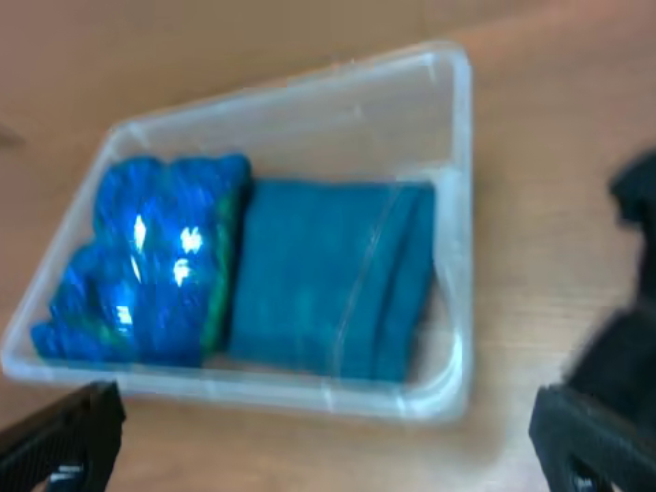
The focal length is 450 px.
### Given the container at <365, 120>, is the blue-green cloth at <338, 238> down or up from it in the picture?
Down.

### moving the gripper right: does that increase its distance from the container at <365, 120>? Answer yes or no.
No.

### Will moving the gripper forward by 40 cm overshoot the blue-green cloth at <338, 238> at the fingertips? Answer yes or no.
Yes.

